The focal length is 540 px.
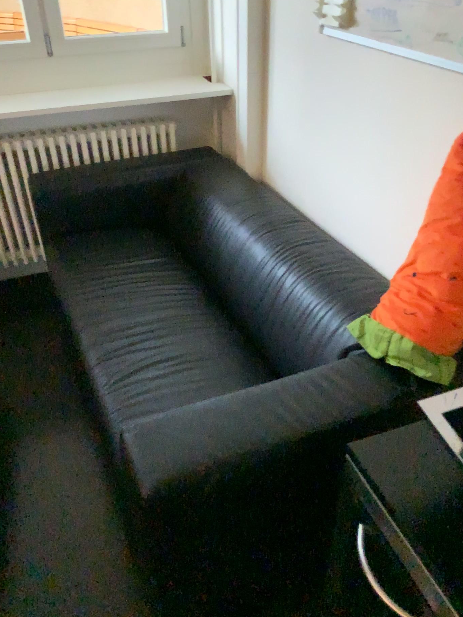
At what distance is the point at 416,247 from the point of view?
126 cm

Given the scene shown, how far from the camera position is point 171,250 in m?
2.26

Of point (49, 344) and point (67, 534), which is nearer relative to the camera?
point (67, 534)

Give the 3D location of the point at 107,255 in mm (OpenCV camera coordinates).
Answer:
(-500, -215, 2171)

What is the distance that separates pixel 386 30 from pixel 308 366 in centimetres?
90

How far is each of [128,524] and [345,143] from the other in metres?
1.28

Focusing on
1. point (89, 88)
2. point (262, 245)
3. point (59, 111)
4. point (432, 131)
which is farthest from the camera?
point (89, 88)

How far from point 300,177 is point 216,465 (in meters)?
1.29

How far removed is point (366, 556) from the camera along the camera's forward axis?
2.30 feet

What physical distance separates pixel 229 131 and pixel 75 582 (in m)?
2.06

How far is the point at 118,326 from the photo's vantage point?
1.76 metres

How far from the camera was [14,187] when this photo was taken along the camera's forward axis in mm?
2515

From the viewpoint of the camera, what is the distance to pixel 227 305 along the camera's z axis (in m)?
1.92

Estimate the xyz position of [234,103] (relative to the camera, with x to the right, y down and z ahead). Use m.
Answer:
(0.01, -0.90, 2.34)

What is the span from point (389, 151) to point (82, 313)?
1101 millimetres

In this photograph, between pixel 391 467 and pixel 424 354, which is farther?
pixel 424 354

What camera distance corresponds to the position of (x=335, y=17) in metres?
1.52

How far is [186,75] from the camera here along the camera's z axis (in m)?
2.63

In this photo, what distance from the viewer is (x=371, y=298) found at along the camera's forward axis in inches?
58.2

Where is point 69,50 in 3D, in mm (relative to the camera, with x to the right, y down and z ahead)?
(-738, -1179, 2437)

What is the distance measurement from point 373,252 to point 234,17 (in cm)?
116

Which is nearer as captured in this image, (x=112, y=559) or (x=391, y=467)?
(x=391, y=467)

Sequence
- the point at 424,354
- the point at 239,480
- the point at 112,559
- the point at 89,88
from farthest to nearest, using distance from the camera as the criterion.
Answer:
the point at 89,88, the point at 112,559, the point at 424,354, the point at 239,480
